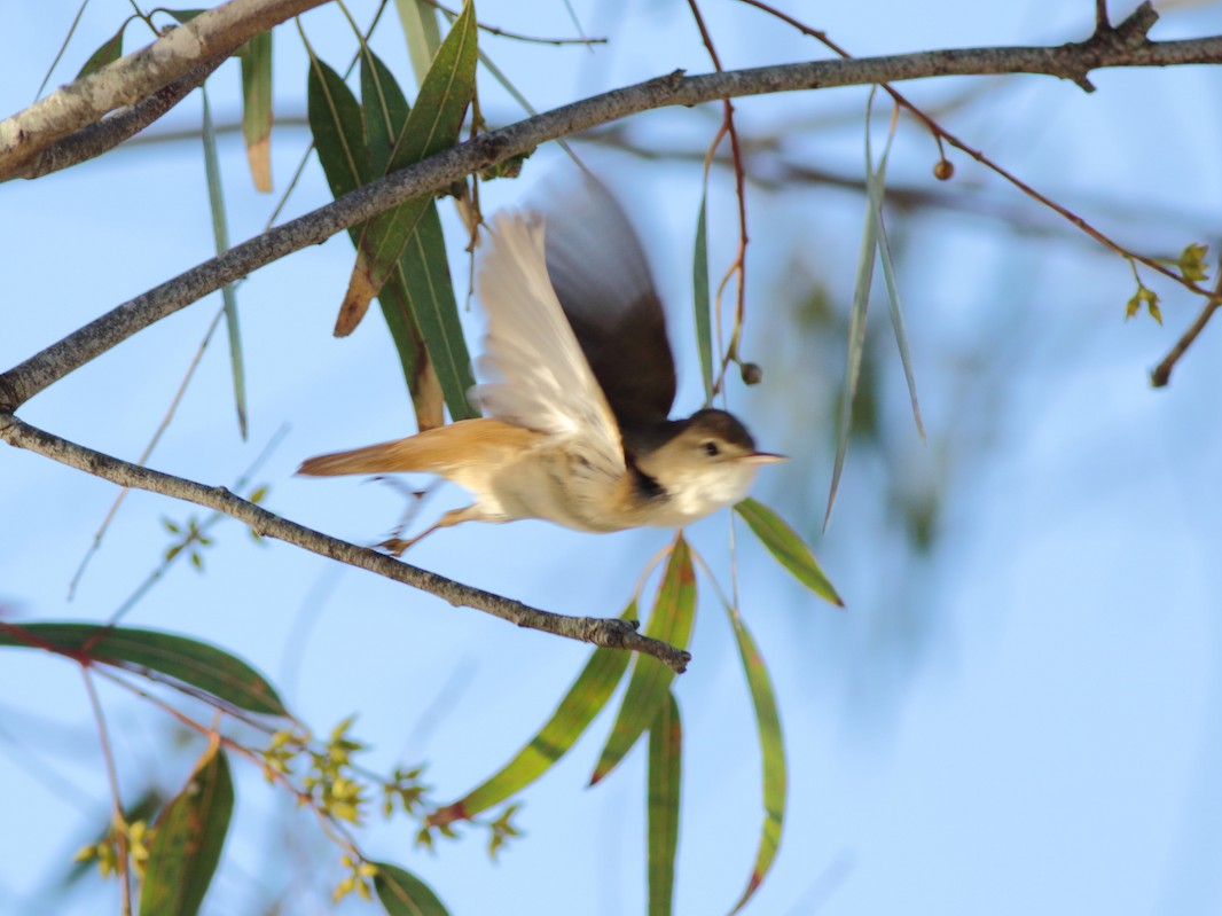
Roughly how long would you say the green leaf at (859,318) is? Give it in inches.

4.0 inches.

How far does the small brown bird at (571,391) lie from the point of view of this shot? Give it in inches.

20.1 inches.

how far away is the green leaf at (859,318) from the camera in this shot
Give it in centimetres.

49.3 centimetres.

